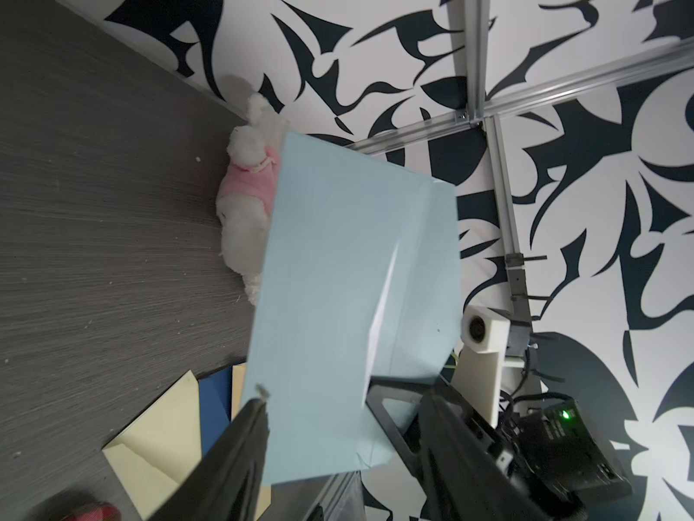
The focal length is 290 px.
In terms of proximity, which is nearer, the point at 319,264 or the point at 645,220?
the point at 319,264

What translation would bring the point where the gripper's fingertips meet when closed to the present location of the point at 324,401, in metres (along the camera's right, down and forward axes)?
(-0.013, 0.042, 0.103)

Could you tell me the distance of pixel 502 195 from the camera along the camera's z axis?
66.2cm

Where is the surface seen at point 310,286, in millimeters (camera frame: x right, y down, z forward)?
(-23, 15, 187)

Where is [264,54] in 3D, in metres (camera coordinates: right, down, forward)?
(-0.127, -0.296, 0.432)

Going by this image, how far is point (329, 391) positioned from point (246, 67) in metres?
0.474

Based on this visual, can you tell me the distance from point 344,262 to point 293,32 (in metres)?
0.378

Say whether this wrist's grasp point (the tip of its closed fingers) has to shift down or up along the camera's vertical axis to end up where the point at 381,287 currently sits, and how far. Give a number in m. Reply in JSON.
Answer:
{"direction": "up", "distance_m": 0.030}

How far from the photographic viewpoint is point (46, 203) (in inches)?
10.27

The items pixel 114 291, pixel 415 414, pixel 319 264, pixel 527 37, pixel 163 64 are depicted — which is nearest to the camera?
pixel 319 264

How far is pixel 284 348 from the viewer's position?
185mm

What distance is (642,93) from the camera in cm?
58.8

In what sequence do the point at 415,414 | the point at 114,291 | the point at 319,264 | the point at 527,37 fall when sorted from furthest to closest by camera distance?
the point at 527,37
the point at 114,291
the point at 415,414
the point at 319,264

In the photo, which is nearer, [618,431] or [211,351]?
[211,351]

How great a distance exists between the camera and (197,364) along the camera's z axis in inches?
15.40

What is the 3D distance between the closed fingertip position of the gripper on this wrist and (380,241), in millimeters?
120

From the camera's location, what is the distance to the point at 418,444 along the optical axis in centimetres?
23.0

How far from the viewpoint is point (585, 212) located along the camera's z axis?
62.3 cm

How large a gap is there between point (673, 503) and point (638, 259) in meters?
0.429

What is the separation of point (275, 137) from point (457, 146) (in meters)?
0.479

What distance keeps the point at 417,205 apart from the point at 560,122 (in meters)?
0.652

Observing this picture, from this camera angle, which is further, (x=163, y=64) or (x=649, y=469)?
(x=649, y=469)

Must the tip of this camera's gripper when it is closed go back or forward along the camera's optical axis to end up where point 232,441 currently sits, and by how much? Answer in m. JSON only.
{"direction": "back", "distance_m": 0.023}

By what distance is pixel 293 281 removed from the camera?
0.183 meters

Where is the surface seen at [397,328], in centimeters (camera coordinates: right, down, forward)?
(3.8, 4.7, 22.2)

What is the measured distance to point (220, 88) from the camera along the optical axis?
0.488 m

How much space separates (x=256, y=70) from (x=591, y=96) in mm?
686
